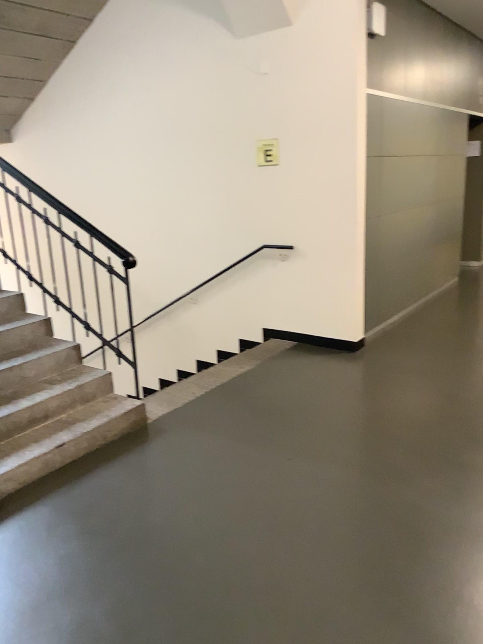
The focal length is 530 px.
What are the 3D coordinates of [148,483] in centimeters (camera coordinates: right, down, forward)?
(-47, 85, 270)

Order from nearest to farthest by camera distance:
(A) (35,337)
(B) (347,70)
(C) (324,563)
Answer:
1. (C) (324,563)
2. (A) (35,337)
3. (B) (347,70)

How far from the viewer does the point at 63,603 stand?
1.95 m

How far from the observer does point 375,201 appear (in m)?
4.87

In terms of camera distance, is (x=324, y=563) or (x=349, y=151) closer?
(x=324, y=563)

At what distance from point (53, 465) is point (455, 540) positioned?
200 centimetres

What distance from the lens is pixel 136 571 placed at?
209cm

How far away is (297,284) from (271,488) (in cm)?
242

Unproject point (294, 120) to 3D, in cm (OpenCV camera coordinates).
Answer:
(44, -158, 435)

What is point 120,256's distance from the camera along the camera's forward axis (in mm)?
3248

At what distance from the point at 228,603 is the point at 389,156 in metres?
4.21

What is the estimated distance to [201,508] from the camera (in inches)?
97.4

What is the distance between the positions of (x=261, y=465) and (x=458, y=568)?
1080mm

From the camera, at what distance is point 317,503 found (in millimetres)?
2477

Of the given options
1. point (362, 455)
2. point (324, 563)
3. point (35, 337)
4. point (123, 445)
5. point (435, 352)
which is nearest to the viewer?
point (324, 563)

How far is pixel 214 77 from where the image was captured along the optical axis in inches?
188

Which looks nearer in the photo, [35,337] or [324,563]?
[324,563]

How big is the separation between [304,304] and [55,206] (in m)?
2.27

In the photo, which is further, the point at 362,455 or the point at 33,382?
the point at 33,382

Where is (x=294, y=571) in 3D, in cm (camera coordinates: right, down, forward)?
(21, 98, 205)

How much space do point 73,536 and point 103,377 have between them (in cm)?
138

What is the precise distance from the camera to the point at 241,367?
4266mm

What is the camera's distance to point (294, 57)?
166 inches
